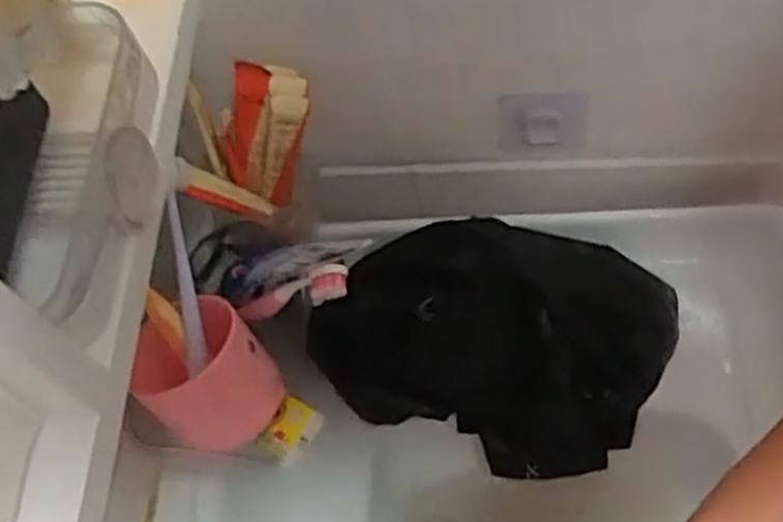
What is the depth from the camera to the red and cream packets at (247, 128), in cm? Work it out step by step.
Edge pixels: (243, 60), (243, 213)
Actual span across the line of sight ≈ 10.5 cm
Apparent span = 213 - 60 = 153 px
Focal length ≈ 820 px
Distance from the camera = focal length · actual span / apparent span = 820 · 10.5 / 153 = 56.3 cm
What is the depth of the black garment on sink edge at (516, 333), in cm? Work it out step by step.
Edge pixels: (305, 350), (676, 350)
Actual span across the line of sight ≈ 29.4 cm
Apparent span = 676 - 305 = 371 px
Distance from the camera = focal length · actual span / apparent span = 820 · 29.4 / 371 = 65.0 cm
